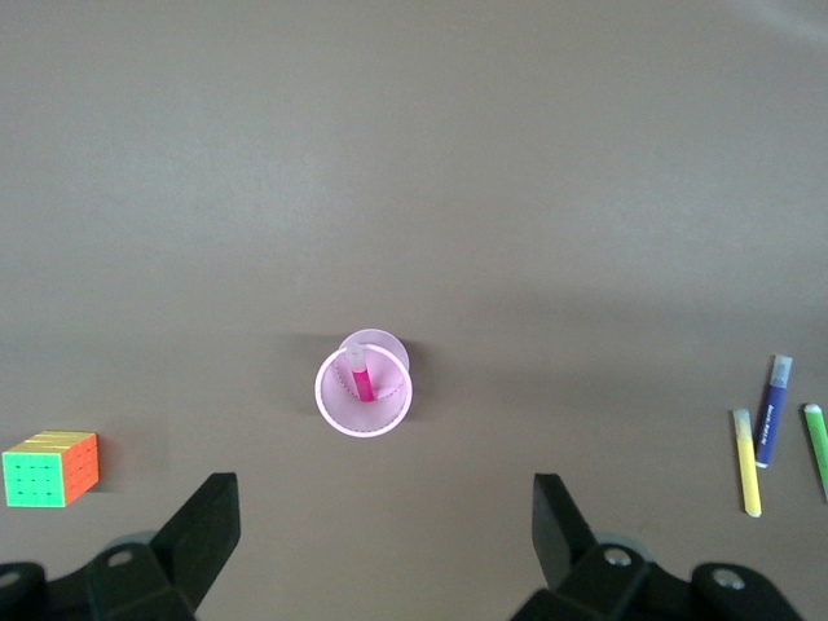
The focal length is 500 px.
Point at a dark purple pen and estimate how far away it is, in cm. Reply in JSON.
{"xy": [773, 412], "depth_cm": 55.7}
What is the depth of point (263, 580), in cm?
59.8
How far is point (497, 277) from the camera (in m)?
0.548
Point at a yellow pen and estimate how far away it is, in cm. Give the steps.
Pixel: (747, 461)
Opposite edges: (740, 409), (754, 517)
Size in pixels = sqrt((754 - 740)^2 + (517 - 409)^2) = 109 px
True size: about 12.9 cm
Distance from the camera = focal length * true size / size in pixels = 500 * 12.9 / 109 = 59.2 cm
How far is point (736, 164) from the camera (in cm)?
53.2
